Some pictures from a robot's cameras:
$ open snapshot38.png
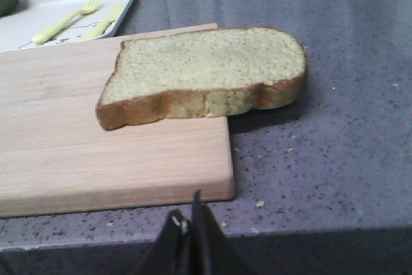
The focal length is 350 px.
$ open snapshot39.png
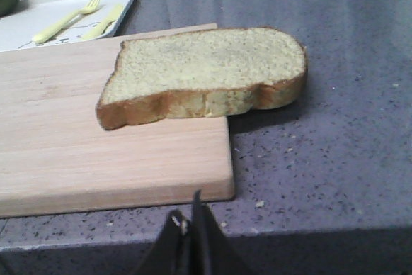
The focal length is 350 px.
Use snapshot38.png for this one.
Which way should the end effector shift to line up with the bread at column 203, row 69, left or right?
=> From what I can see, right.
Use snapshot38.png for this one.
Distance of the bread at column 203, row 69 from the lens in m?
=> The depth is 0.243 m.
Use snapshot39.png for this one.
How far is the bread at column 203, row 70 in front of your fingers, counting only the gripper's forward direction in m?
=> The bread at column 203, row 70 is 0.146 m ahead.
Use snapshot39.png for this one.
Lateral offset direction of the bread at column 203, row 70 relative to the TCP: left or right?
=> Right, I think.
